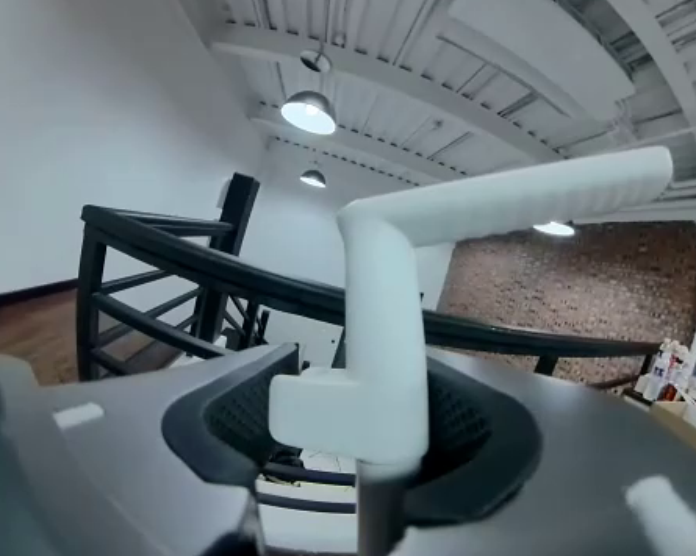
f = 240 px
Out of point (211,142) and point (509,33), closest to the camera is point (509,33).
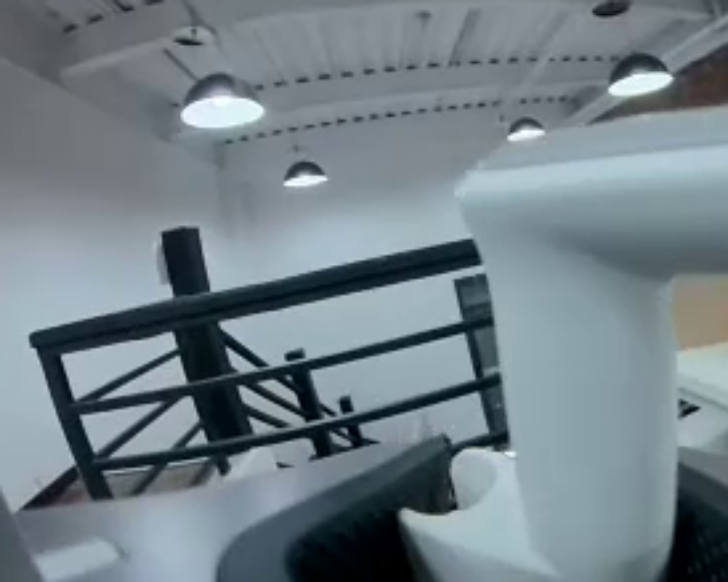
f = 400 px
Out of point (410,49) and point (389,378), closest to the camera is point (410,49).
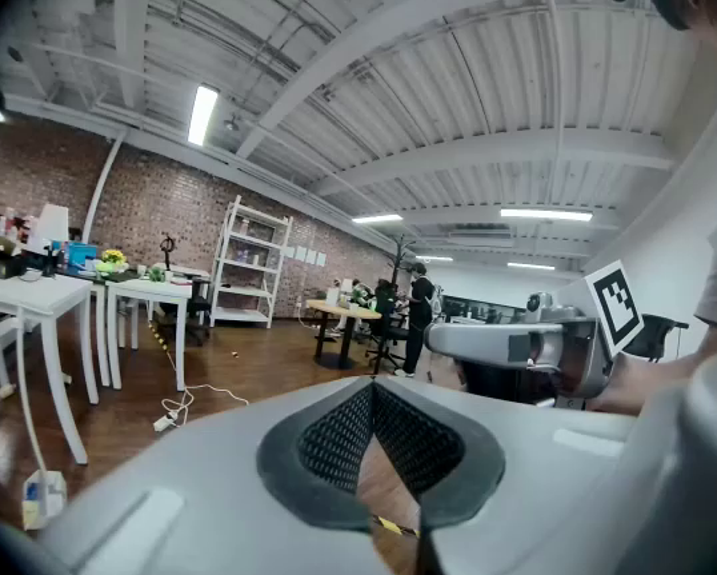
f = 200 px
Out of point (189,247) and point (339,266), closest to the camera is point (189,247).
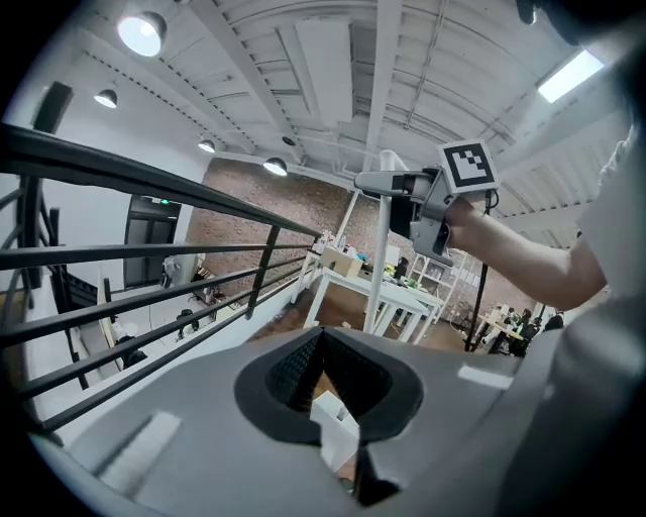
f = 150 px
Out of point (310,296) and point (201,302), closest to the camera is point (310,296).
